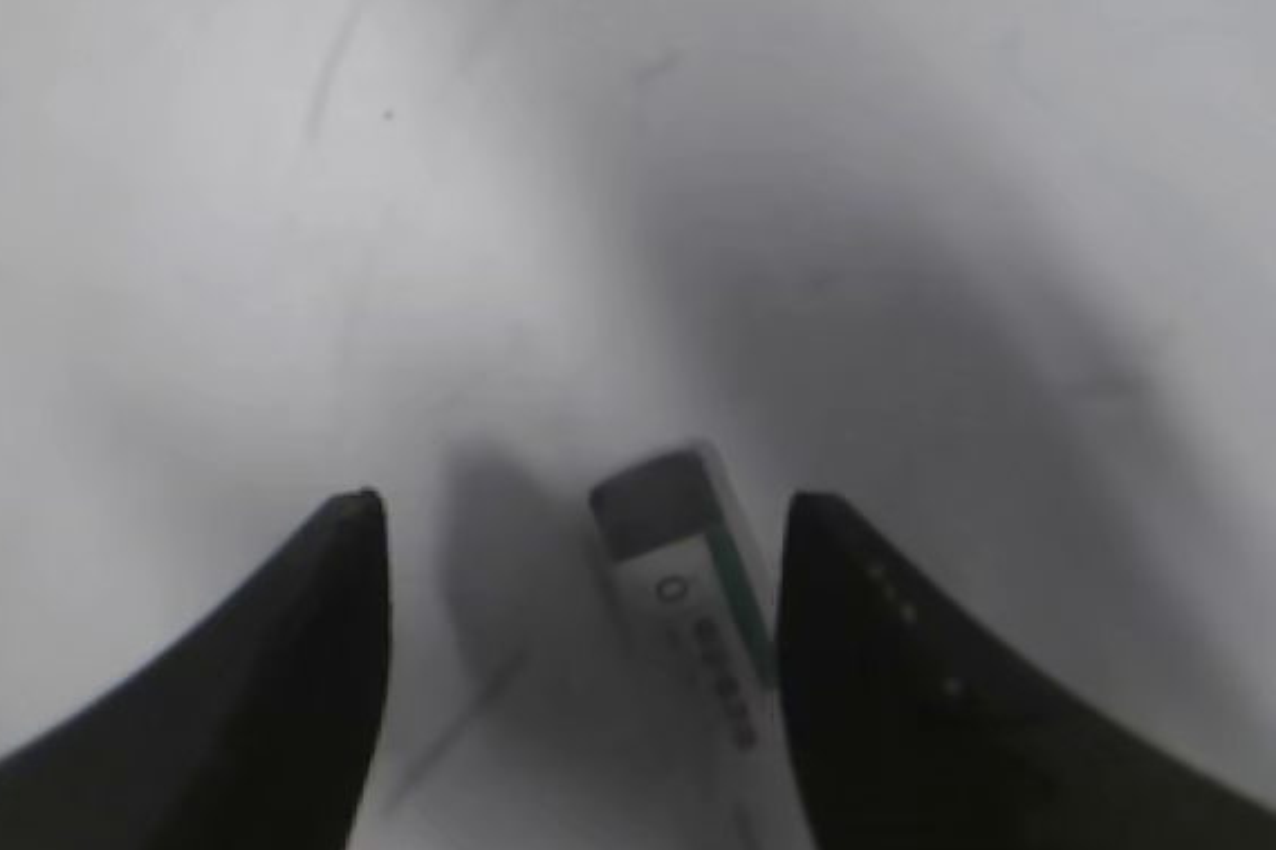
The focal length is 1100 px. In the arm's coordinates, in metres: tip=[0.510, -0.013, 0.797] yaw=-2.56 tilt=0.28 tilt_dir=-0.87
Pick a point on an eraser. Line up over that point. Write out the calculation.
Eraser: pixel (687, 590)
Where the gripper would land: (585, 538)
Error right in the image ≈ 0.013 m
Error up in the image ≈ -0.006 m
Image right, in the arm's axes = (cos(yaw), sin(yaw)) = (cos(-2.56), sin(-2.56)) = (-0.836, -0.549)
Image up, in the arm's axes = (-sin(yaw), cos(yaw)) = (0.549, -0.836)
Move = error right × image right + error up × image up = 0.013 × (-0.836, -0.549) + (-0.006) × (0.549, -0.836) = (-0.014, -0.002) m
Goal = tip + move = (0.510, -0.013) + (-0.014, -0.002) = (0.496, -0.015) m
Distance to move = √((-0.014)² + (-0.002)²) = 0.014 m
Already lined up (within 0.02 m)? 0.014 < 0.02, so yes
